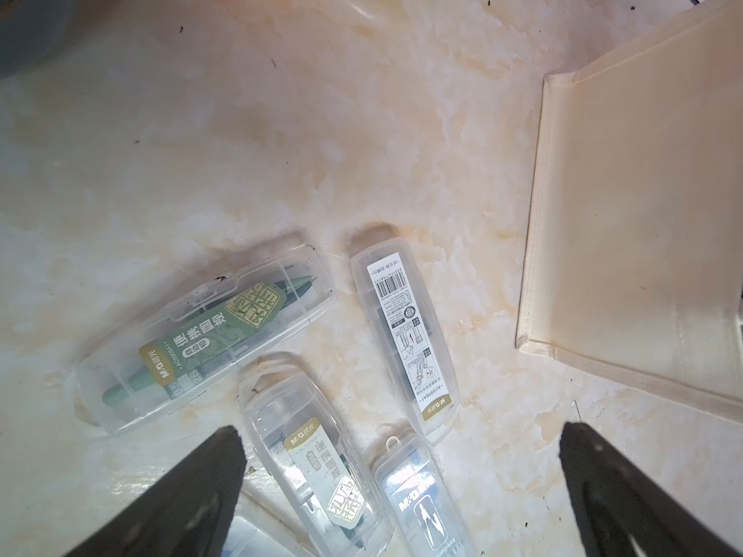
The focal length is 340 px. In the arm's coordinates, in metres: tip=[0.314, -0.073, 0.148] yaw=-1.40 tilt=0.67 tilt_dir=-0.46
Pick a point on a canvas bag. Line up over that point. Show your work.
Canvas bag: pixel (698, 120)
Going straight down, the gripper lands at: (309, 352)
Gap right in the picture ≈ 0.207 m
Gap up in the picture ≈ 0.133 m
Picture right, in the arm's axes = (cos(yaw), sin(yaw)) = (cos(-1.40), sin(-1.40)) = (0.170, -0.985)
Picture up, in the arm's axes = (-sin(yaw), cos(yaw)) = (0.985, 0.170)
Move = gap right · picture right + gap up · picture up = 0.207 · (0.170, -0.985) + 0.133 · (0.985, 0.170) = (0.166, -0.181) m
Goal = tip + move = (0.314, -0.073) + (0.166, -0.181) = (0.480, -0.254) m
Length of the move = √(0.166² + (-0.181)²) = 0.246 m
Lined up to begin with (within 0.02 m)? 0.246 ≥ 0.02, so no
